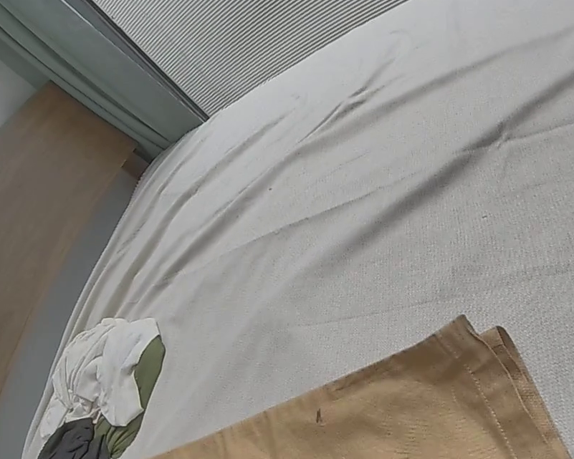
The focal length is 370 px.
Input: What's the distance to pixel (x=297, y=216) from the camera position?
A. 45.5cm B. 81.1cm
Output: A
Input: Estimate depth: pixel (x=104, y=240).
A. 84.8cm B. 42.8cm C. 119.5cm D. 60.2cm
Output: C
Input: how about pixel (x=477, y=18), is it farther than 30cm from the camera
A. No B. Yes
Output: B
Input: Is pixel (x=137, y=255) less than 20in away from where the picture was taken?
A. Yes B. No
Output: B
